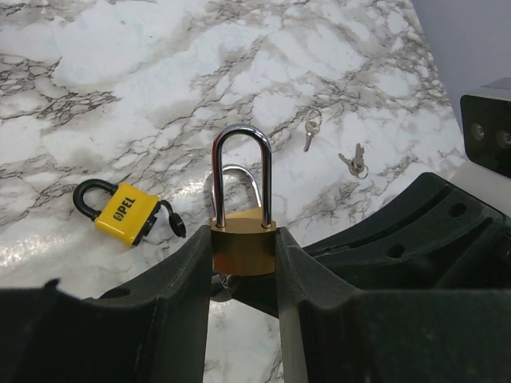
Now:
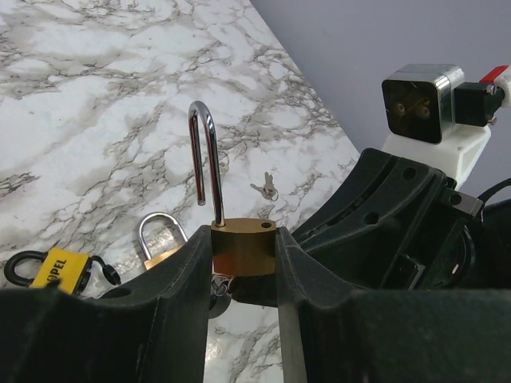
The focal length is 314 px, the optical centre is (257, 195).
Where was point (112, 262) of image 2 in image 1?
[179, 209]
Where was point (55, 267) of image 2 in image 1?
[123, 205]
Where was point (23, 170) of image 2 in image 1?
[106, 87]
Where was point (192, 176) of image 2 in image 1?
[279, 131]
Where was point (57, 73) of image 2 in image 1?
out of view
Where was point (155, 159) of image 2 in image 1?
[243, 103]
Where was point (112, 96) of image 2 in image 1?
[210, 20]
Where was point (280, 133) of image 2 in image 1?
[383, 101]
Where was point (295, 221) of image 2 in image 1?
[377, 206]
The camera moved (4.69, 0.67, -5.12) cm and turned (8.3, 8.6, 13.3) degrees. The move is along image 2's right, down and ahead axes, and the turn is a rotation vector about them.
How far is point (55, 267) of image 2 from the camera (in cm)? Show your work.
Match in image 1: (123, 205)
Lens distortion: small
Corrected for the turn = (123, 205) rotated by (-8.3, -8.6, -13.3) degrees = (72, 293)
Shift in y = 293 − 267 = 26 px
Pixels from centre = 293 − 195 = 98 px
Depth = (focal length × move down − pixels from centre × move ahead) / shift = (314 × 0.67 − 98 × (-5.12)) / 26 = (210.38 − (-501.76)) / 26 = 712.14 / 26 = 27.4 cm
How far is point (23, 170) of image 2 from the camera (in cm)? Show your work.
Match in image 1: (106, 87)
Lens distortion: small
Corrected for the turn = (106, 87) rotated by (-8.3, -8.6, -13.3) degrees = (32, 173)
Shift in x = 32 − 23 = 9 px, too small to triangulate
Depth ≈ 32.5 cm
